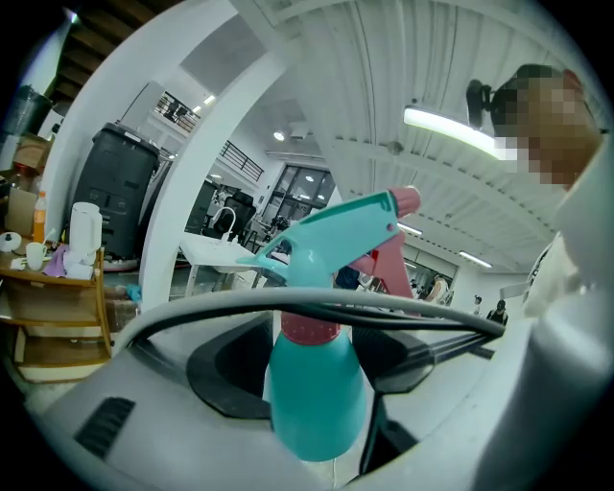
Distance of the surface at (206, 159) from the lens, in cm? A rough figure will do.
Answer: 73 cm.
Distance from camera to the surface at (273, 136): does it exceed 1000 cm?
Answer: No.
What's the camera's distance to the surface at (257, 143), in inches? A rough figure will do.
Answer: 254 in.
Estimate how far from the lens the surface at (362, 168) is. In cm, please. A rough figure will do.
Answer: 251 cm.
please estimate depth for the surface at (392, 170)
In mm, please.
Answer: 2130 mm.
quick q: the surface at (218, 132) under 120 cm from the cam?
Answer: Yes.
